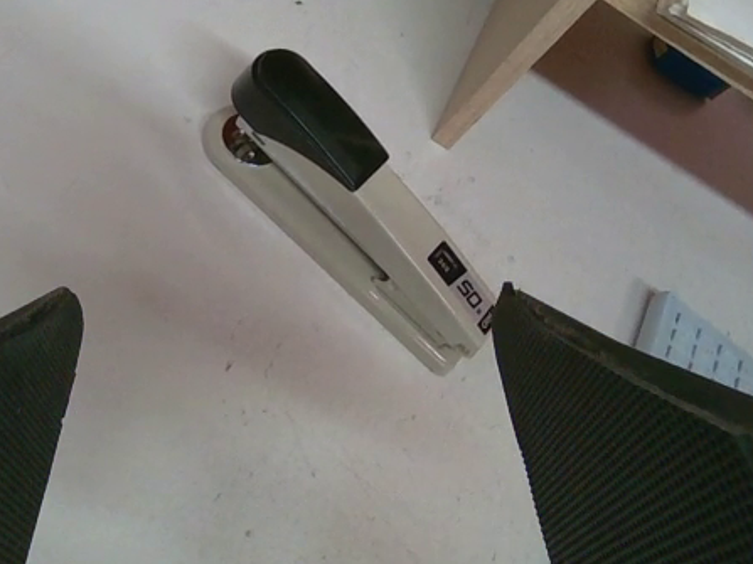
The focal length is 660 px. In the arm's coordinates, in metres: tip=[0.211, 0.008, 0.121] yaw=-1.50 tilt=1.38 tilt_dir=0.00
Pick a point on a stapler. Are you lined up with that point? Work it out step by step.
Stapler: at (290, 143)
Spot straight below the gripper: (188, 408)
Error right in the picture ≈ 0.026 m
Error up in the picture ≈ 0.094 m
Picture right, in the arm's axes = (cos(yaw), sin(yaw)) = (cos(-1.50), sin(-1.50)) = (0.071, -0.997)
Picture up, in the arm's axes = (-sin(yaw), cos(yaw)) = (0.997, 0.071)
Move = error right × picture right + error up × picture up = 0.026 × (0.071, -0.997) + 0.094 × (0.997, 0.071) = (0.096, -0.019) m
Target = tip + move = (0.211, 0.008) + (0.096, -0.019) = (0.307, -0.011) m
Length of the move = √(0.096² + (-0.019)²) = 0.098 m
Lined up (within 0.02 m)? 0.098 ≥ 0.02, so no
